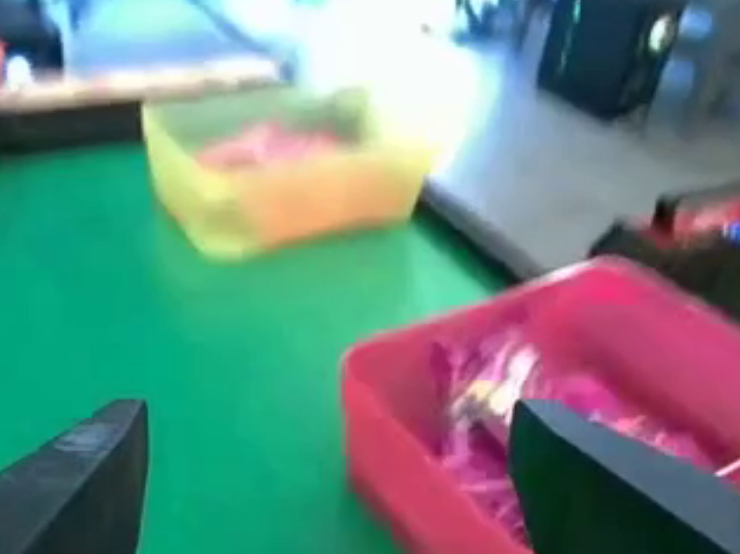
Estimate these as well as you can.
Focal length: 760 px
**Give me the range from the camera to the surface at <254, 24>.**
roughly 355.4 centimeters

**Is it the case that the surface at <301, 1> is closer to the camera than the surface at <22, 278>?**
no

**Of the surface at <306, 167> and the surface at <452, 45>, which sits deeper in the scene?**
the surface at <452, 45>

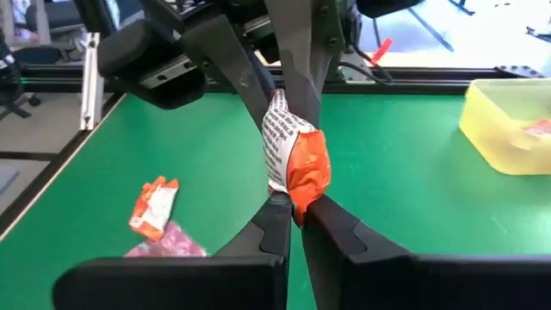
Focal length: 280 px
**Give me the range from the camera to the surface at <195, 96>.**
roughly 19.2 centimeters

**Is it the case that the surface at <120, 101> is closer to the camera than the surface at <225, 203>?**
no

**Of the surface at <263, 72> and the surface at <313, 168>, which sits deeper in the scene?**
the surface at <263, 72>

